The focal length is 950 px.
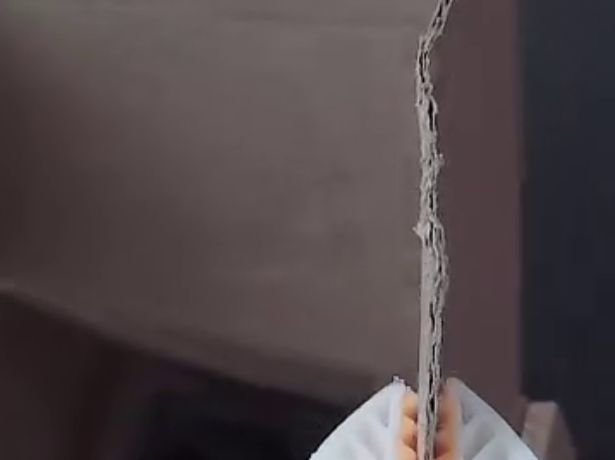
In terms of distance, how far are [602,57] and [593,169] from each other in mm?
47

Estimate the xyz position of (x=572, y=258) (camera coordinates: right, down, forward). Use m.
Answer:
(0.087, 0.009, 0.303)

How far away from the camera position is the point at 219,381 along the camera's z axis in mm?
302

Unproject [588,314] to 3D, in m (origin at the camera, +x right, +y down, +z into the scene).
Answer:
(0.090, 0.027, 0.294)

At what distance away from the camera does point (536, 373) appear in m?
0.293

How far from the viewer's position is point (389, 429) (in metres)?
0.137

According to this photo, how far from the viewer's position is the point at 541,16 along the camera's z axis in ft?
1.130

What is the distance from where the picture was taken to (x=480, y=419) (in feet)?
0.454

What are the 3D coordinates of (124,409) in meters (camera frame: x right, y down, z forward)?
(-0.067, 0.064, 0.329)

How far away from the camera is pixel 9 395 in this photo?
28.7cm

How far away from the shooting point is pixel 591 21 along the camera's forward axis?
0.337m

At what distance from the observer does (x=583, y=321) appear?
29.4 centimetres

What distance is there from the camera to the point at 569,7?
34.3cm

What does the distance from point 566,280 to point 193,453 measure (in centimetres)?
13.3
